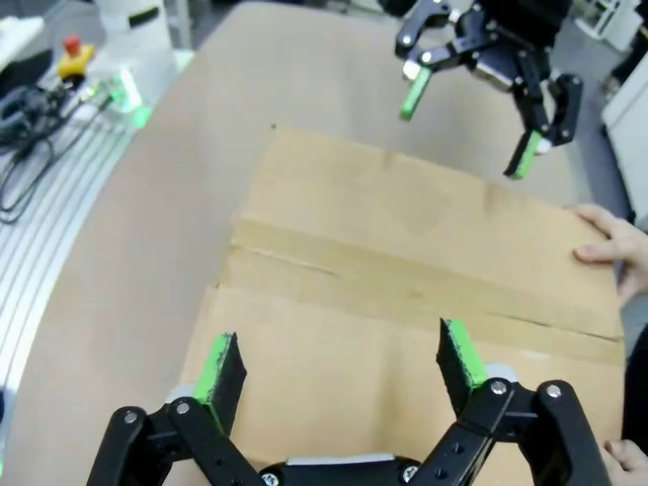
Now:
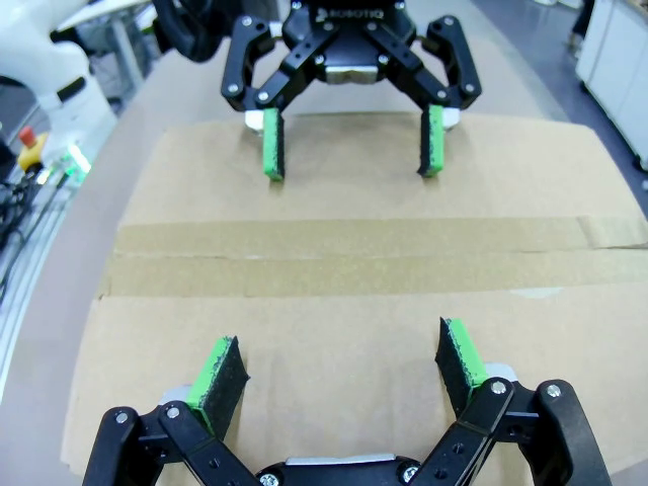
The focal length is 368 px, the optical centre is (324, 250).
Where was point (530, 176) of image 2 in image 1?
[549, 260]
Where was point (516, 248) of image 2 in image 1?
[526, 315]
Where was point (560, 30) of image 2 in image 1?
[599, 68]
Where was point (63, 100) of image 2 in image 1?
[132, 26]
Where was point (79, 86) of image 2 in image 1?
[151, 16]
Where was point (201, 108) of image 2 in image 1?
[274, 80]
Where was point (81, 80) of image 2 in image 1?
[155, 10]
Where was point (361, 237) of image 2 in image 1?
[427, 278]
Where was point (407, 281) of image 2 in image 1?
hidden
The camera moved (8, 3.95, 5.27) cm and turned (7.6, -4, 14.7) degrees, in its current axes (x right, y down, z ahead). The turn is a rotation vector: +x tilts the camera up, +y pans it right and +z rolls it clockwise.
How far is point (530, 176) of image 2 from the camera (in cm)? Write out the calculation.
Match in image 1: (549, 260)
Lens distortion: too large to triangulate
Depth ≈ 20.9 cm
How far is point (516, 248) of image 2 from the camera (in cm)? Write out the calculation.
Match in image 1: (526, 315)
Lens distortion: too large to triangulate
Depth ≈ 18.1 cm
